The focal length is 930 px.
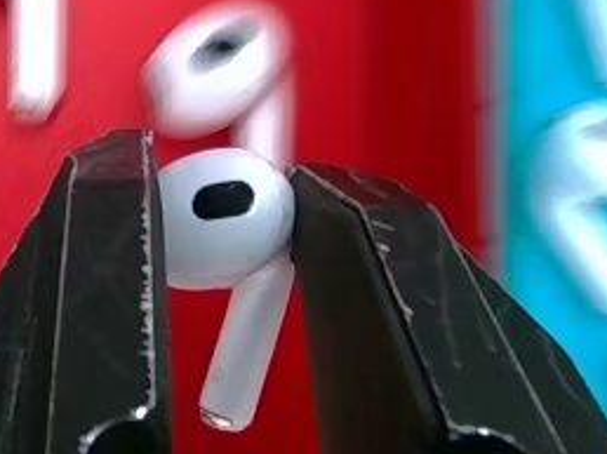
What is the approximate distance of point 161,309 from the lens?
0.07 metres

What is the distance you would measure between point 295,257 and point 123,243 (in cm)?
2.9

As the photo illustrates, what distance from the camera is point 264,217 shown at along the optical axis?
0.10 m

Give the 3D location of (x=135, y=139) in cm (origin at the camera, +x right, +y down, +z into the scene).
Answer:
(-1.7, -0.9, 9.5)

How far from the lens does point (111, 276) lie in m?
0.07

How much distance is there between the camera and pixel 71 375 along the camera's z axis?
61 millimetres

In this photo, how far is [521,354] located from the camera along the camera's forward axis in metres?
0.07

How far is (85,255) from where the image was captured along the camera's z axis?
7.1 cm

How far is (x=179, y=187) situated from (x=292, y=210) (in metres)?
0.01

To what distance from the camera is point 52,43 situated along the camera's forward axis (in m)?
0.12

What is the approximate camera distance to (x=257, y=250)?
9.5 cm

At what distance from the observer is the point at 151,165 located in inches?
3.45

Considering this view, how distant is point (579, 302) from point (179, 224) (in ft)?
0.26

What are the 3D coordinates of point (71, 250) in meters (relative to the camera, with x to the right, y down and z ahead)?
(-0.018, 0.002, 0.071)

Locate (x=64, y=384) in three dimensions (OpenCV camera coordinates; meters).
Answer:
(-0.016, 0.010, 0.061)

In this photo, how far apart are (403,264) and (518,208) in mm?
74
